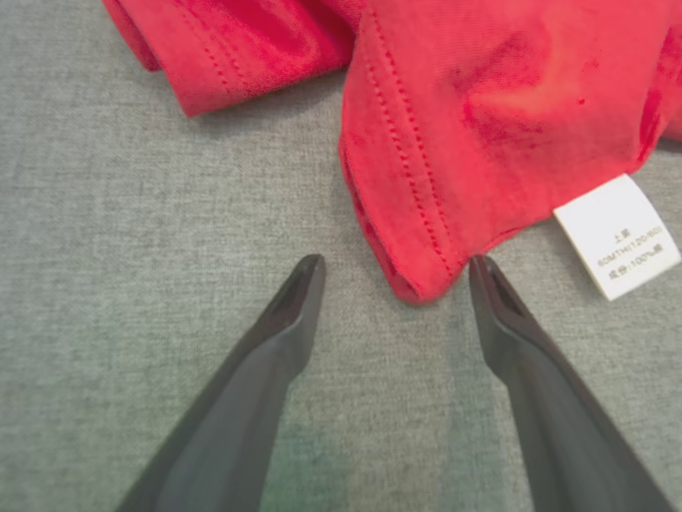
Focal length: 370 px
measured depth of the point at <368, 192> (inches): 3.6
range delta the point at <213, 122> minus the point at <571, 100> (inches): 1.0
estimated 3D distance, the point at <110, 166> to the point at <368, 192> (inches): 2.9
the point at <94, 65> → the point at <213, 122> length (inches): 1.7
